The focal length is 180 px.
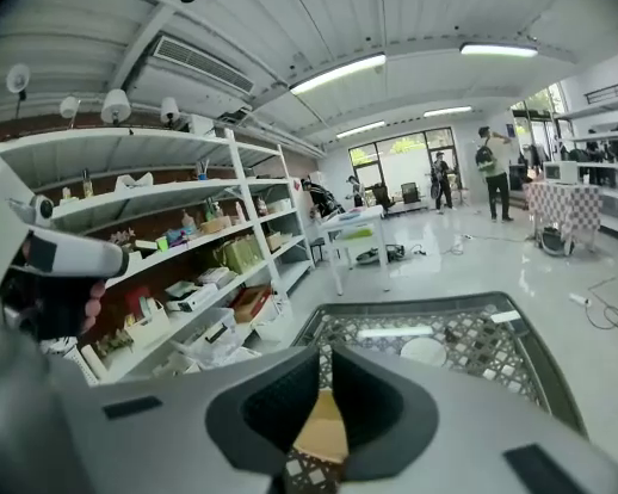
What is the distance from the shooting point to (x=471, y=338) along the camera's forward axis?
292 millimetres

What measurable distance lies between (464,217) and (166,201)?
16.092 ft

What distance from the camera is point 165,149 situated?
1239 mm

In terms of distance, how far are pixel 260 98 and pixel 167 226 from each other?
233.4 centimetres

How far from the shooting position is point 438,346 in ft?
0.754

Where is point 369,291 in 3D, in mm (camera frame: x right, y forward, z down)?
(645, 1833, 479)

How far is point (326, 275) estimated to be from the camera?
259.4 cm

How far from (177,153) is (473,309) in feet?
7.324

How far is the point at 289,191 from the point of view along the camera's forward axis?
266.7 cm

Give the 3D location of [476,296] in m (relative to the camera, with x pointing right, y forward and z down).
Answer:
(0.479, 0.385, 0.137)

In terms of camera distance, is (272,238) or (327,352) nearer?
(327,352)

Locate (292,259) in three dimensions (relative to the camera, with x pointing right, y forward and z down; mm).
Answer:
(-272, 3024, 210)

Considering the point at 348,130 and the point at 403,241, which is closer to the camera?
the point at 403,241

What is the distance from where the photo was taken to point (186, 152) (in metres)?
1.475

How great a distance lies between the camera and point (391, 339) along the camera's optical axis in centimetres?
39.6

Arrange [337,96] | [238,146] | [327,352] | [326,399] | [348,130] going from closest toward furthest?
[326,399], [327,352], [238,146], [337,96], [348,130]

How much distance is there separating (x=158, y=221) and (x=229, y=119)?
6.299 ft

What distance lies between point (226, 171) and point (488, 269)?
134.85 inches

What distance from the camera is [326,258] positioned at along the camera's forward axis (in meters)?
3.310

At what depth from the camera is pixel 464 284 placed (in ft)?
4.419

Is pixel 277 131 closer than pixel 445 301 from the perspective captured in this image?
No

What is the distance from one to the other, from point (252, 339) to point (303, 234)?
5.553ft

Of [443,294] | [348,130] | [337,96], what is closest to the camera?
[443,294]
